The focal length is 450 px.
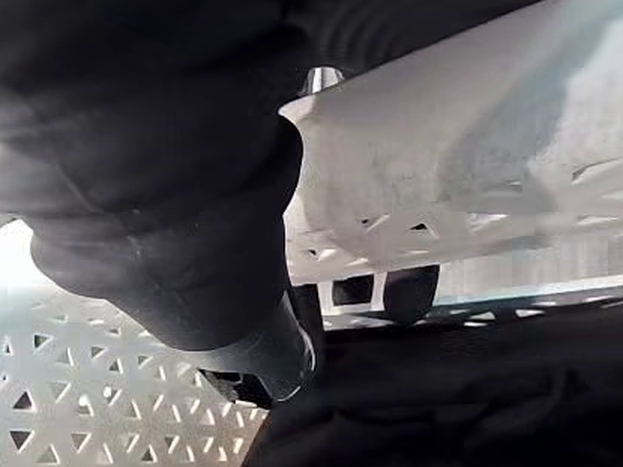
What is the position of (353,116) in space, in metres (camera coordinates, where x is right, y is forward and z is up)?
(0.007, 0.085, 0.020)

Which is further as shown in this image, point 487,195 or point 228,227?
point 487,195

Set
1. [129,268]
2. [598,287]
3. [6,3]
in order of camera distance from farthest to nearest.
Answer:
[598,287], [129,268], [6,3]

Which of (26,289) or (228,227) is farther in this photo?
(26,289)

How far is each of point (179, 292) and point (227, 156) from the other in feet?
0.069

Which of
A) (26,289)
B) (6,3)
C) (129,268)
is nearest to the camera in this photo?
(6,3)

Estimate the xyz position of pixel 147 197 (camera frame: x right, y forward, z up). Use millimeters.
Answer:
(-21, 58, 5)

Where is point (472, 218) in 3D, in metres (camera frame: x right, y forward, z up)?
(0.031, 0.090, 0.003)

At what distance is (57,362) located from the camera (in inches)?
5.13

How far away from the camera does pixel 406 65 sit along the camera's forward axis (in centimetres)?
8.2

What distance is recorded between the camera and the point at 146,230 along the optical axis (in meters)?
0.060

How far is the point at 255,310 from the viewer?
0.248 ft

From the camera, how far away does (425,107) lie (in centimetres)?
8.1

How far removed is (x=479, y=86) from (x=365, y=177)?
2.3cm

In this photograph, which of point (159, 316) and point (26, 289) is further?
point (26, 289)

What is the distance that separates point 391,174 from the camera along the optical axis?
0.282ft

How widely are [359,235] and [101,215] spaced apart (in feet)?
0.177

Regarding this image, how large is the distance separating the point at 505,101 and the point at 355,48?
0.025m

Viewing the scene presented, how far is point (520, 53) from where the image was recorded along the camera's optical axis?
7.3cm

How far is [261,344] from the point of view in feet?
0.274

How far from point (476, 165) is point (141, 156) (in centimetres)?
5.5

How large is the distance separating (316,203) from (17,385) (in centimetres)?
10.3

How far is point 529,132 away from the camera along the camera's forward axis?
0.075 metres
